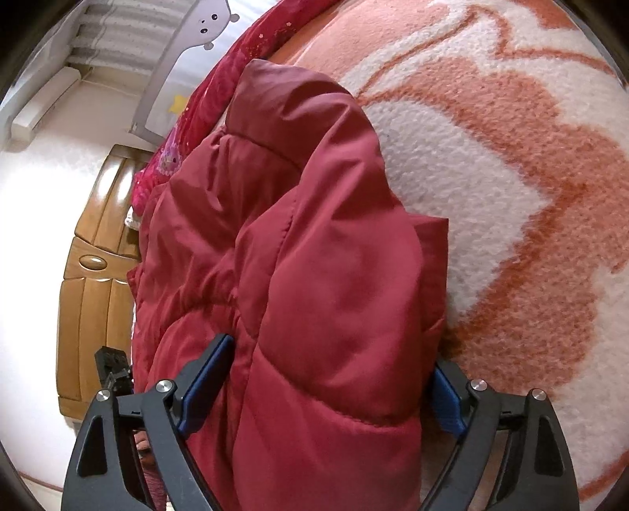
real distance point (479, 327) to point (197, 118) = 88.6cm
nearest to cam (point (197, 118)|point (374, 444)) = point (374, 444)
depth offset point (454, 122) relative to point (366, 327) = 3.5cm
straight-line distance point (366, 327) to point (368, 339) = 0.4cm
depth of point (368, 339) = 7.1cm
